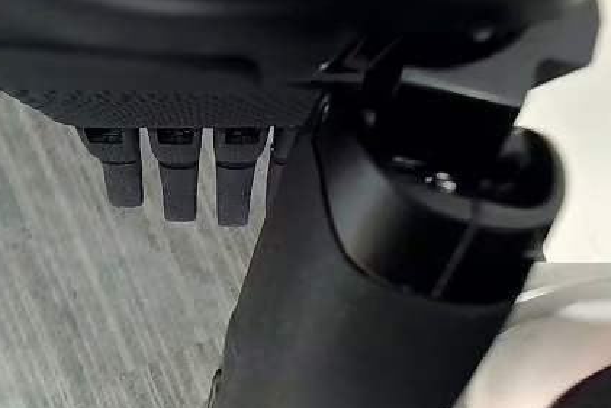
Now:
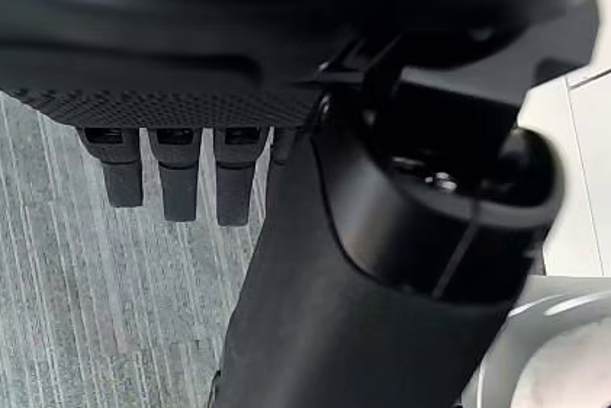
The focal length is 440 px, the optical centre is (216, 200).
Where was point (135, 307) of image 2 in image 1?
[134, 324]
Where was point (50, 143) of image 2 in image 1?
[18, 184]
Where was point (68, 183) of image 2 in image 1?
[45, 219]
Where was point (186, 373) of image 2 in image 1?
[196, 378]
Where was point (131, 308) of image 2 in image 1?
[130, 326]
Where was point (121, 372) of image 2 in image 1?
[133, 390]
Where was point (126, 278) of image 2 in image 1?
[119, 298]
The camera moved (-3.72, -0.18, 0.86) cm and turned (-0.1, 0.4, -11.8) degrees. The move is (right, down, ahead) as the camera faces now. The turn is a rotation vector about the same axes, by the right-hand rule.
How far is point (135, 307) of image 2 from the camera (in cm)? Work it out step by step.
In image 1: (134, 324)
Lens distortion: small
With the camera's turn undone = (134, 324) rotated by (0.1, -0.4, 11.8) degrees = (107, 304)
Shift in x = 107 − 135 = -28 px
Pixels from centre = 107 − 216 = -109 px
Depth = (focal length × move right − pixels from centre × move ahead) / shift = (440 × (-3.72) − (-109) × 0.86) / (-28) = (-1636.8 − (-93.74)) / (-28) = -1543.06 / (-28) = 55.1 cm
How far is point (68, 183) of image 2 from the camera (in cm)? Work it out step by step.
In image 1: (45, 219)
Lens distortion: small
With the camera's turn undone = (45, 219) rotated by (0.1, -0.4, 11.8) degrees = (41, 183)
Shift in x = 41 − 68 = -27 px
Pixels from centre = 41 − 216 = -175 px
Depth = (focal length × move right − pixels from centre × move ahead) / shift = (440 × (-3.72) − (-175) × 0.86) / (-27) = (-1636.8 − (-150.5)) / (-27) = -1486.3 / (-27) = 55.0 cm
